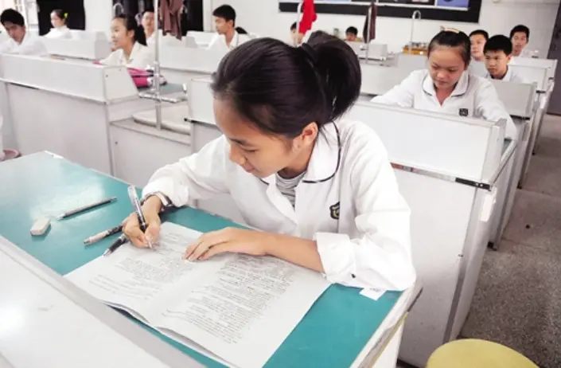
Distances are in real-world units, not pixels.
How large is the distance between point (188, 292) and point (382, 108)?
1.09 meters

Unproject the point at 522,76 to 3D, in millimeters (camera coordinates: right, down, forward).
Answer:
(1870, -834, 3576)

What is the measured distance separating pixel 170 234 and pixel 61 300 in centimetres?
60

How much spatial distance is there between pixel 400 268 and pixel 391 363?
9.4 inches

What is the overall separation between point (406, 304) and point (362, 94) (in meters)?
2.26

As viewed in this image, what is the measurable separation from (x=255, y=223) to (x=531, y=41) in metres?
6.78

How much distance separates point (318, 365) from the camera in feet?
2.29

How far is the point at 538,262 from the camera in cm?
257

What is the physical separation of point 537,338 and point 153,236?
5.59ft

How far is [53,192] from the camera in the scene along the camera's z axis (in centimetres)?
129

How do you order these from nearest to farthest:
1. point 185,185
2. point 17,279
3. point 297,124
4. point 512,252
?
point 17,279, point 297,124, point 185,185, point 512,252

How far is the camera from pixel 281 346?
73 cm

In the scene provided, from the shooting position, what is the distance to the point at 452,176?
1565mm

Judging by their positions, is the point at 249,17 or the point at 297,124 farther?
the point at 249,17

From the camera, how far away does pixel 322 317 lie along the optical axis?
807mm

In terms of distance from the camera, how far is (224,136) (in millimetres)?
1020

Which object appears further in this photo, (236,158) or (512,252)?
(512,252)

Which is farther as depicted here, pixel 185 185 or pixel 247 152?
pixel 185 185

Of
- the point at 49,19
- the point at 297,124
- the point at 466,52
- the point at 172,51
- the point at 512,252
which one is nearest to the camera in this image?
the point at 297,124

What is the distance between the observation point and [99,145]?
2.74 metres

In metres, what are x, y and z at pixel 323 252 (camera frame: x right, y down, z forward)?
(0.09, 0.14, 0.92)

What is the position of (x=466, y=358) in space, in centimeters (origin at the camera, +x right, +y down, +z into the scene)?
(50, 47, 124)

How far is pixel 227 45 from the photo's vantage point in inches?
189
